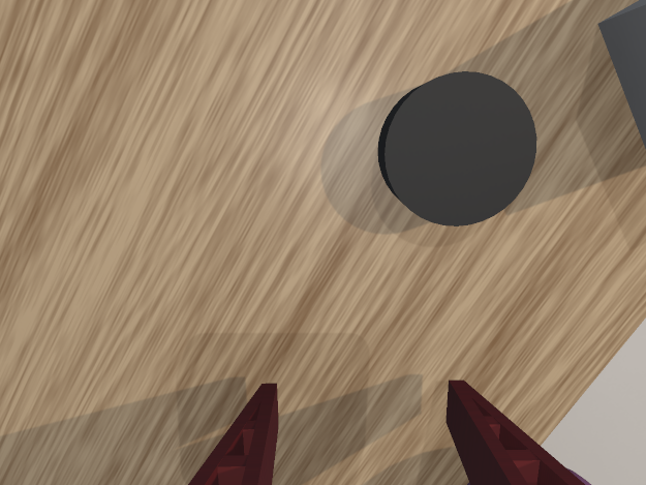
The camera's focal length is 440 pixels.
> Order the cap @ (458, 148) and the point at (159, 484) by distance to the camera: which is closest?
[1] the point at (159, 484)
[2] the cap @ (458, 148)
2
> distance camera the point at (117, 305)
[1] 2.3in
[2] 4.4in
2
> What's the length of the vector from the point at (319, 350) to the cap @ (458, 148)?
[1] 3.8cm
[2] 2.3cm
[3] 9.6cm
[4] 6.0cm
4
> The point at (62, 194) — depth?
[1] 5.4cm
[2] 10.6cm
2
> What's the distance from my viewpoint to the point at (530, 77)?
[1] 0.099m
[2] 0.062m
1
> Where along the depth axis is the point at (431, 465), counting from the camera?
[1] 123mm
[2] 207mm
1
